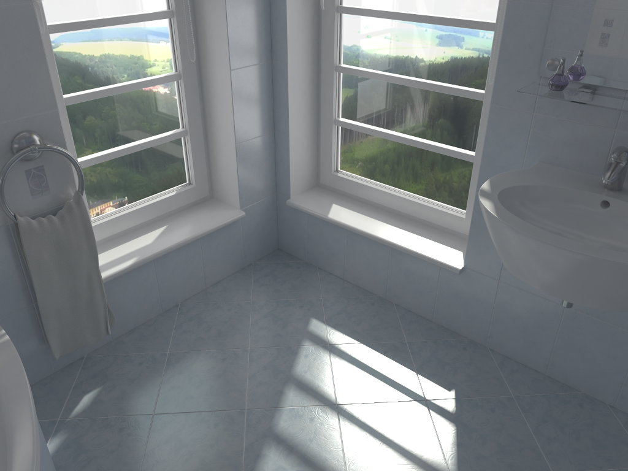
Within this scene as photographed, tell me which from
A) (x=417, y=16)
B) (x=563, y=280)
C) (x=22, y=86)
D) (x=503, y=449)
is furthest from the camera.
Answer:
(x=417, y=16)

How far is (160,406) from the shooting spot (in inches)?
78.6

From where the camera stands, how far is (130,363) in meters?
2.19

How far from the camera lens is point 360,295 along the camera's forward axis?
260cm

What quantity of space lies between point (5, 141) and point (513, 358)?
2.02m

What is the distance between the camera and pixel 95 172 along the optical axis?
2224 mm

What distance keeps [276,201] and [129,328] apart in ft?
3.16

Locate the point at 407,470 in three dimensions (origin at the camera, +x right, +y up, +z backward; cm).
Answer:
(30, -76, -177)

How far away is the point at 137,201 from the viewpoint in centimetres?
242

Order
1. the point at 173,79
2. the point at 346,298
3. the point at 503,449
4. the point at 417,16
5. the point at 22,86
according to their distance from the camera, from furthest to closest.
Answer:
the point at 346,298 > the point at 173,79 > the point at 417,16 > the point at 503,449 > the point at 22,86

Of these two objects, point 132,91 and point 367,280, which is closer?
point 132,91

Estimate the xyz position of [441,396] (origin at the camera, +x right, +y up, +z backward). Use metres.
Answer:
(0.48, -0.61, -2.04)

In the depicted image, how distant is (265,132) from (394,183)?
66cm

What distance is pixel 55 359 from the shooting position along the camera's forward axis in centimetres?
213

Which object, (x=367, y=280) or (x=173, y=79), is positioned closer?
(x=173, y=79)

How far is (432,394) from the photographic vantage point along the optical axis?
2.06m

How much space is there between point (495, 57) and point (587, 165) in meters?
0.55

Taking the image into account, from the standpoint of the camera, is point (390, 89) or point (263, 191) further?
point (263, 191)

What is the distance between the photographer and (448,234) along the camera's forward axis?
244 cm

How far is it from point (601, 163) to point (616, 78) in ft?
0.86

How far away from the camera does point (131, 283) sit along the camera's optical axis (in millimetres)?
2294

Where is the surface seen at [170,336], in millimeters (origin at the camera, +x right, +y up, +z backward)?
(-619, -434, -2340)

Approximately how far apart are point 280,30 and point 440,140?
2.77 feet
